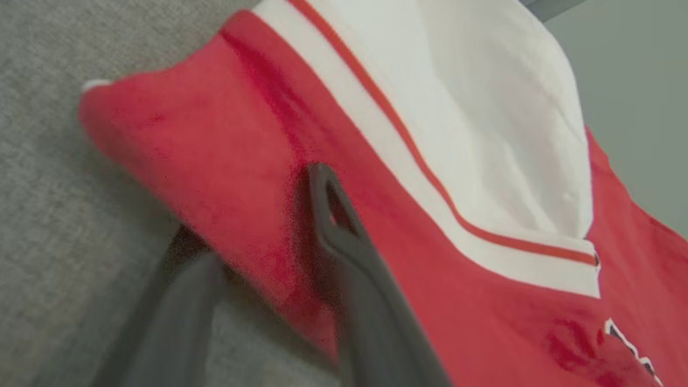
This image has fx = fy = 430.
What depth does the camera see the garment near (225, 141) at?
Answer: 87 millimetres
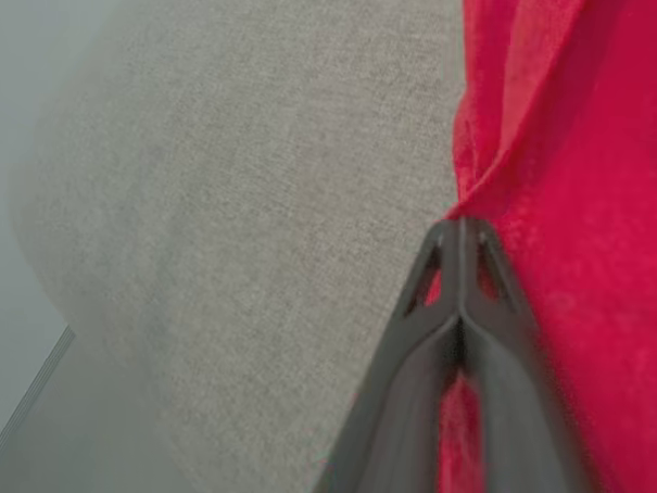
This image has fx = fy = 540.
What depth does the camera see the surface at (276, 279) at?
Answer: 174 millimetres
